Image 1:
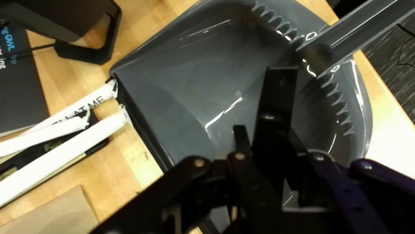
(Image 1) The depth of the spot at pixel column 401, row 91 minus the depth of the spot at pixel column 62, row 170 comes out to 1.065 m.
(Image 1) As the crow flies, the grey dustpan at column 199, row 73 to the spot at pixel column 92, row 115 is 0.120 m.
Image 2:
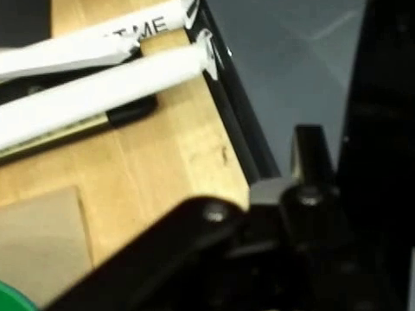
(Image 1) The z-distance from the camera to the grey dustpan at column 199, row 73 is 0.299 m.
